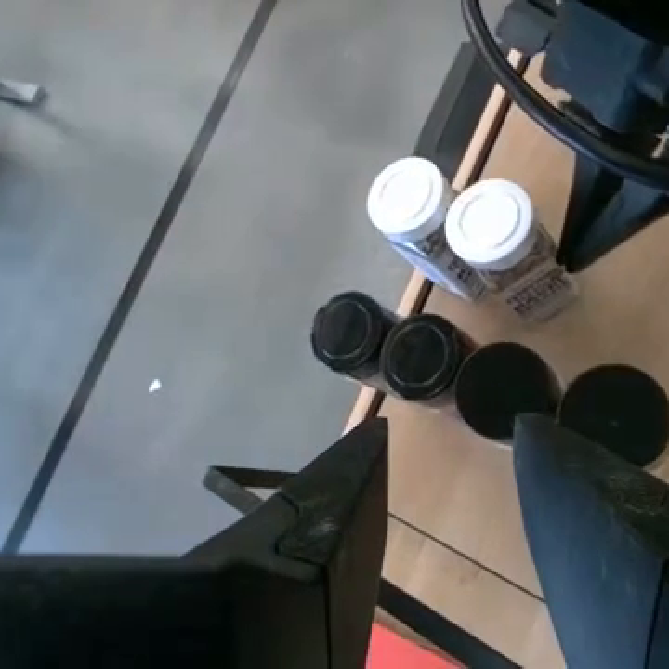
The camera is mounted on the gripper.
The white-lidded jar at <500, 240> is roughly 39 mm across.
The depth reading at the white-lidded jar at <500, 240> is 287 mm.
